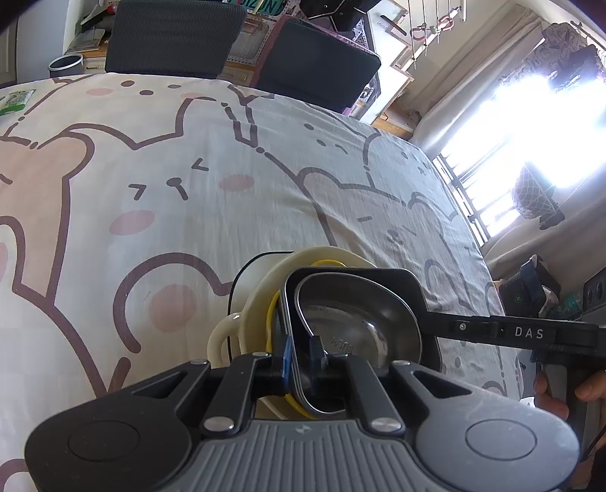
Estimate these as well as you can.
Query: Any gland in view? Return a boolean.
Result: false
